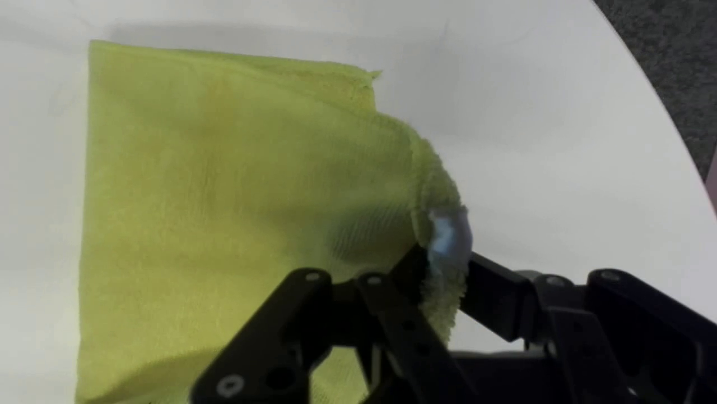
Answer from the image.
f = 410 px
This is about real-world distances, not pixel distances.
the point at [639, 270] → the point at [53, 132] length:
371 millimeters.
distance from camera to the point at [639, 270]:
299 millimeters.
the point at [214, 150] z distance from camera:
200 millimeters.
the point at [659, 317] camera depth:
106 millimeters.
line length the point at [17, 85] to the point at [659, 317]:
257 millimeters.
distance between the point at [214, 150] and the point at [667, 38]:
1327 millimeters.
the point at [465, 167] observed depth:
249 millimeters.
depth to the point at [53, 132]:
190 millimeters.
